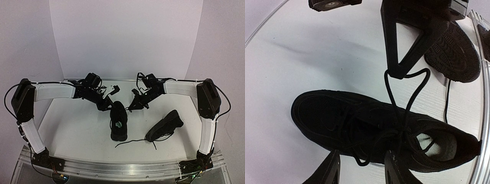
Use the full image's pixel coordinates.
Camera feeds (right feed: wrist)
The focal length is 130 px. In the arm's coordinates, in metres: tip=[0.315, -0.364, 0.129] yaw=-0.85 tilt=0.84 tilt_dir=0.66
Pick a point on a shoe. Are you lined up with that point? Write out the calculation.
Shoe: pixel (333, 118)
Where the gripper would land, going straight down: (361, 150)
Gap right in the image ≈ -0.035 m
Gap up in the image ≈ 0.037 m
Image right, in the arm's axes = (cos(yaw), sin(yaw)) = (cos(-0.85), sin(-0.85)) = (0.660, -0.751)
Image up, in the arm's axes = (-sin(yaw), cos(yaw)) = (0.751, 0.660)
Move = gap right × image right + gap up × image up = -0.035 × (0.660, -0.751) + 0.037 × (0.751, 0.660) = (0.005, 0.051) m
Target = tip + move = (0.315, -0.364) + (0.005, 0.051) = (0.320, -0.313) m
Distance to move = √(0.005² + 0.051²) = 0.051 m
Lined up (within 0.02 m)? 0.051 ≥ 0.02, so no
